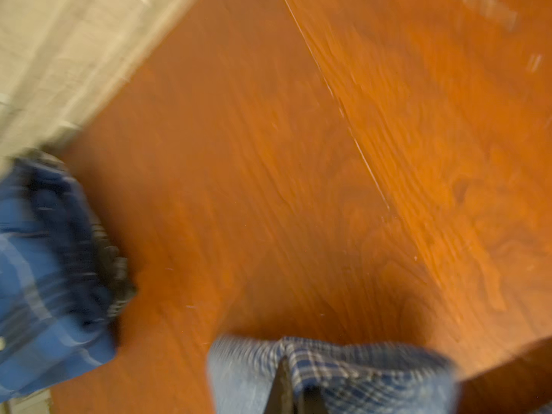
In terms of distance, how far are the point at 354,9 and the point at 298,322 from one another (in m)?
0.236

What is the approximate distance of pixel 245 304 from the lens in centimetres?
23.3

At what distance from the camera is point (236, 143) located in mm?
252

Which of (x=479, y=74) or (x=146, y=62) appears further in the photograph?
(x=146, y=62)

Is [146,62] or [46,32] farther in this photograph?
[146,62]

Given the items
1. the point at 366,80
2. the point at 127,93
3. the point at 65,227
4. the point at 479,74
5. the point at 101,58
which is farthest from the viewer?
the point at 127,93

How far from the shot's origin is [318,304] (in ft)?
0.649

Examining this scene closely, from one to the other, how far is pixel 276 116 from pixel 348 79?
0.067 m

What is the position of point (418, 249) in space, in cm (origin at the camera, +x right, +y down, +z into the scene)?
(9.8, 2.7, 16.6)

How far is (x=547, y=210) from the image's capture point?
13.4 centimetres

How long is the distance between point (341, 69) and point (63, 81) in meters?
0.309

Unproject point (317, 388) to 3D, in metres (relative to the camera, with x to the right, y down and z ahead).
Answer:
(0.012, 0.049, 0.071)

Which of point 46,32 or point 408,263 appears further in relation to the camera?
point 46,32

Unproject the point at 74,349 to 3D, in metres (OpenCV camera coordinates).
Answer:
(-0.182, 0.122, 0.243)

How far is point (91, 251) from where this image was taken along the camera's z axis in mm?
280

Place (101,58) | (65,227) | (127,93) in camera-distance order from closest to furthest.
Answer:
(65,227) → (101,58) → (127,93)

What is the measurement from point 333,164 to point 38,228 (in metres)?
0.268

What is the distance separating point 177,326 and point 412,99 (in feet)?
0.957

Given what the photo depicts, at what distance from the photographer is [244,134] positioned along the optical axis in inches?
9.75

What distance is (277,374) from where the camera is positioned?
0.079 meters

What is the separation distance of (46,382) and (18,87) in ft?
0.999

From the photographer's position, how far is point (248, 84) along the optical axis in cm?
24.9

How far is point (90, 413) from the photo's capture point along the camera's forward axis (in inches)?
13.46
